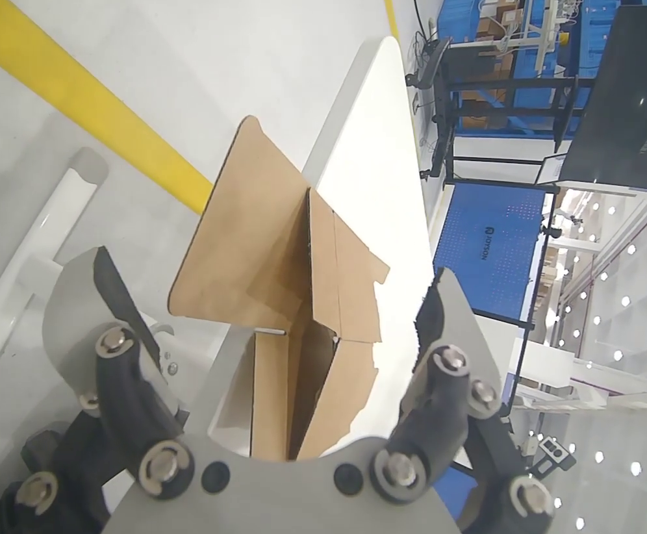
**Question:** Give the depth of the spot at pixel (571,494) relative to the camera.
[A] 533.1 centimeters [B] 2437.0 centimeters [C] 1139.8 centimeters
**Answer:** A

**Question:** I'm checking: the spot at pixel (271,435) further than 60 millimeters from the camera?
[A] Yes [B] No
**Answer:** A

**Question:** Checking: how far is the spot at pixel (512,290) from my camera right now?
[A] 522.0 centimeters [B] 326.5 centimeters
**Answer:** B

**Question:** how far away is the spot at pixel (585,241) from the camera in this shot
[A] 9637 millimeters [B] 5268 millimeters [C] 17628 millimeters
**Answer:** B

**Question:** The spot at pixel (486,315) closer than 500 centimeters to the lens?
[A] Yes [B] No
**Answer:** A

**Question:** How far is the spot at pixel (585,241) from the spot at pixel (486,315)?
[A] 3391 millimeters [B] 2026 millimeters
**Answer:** A

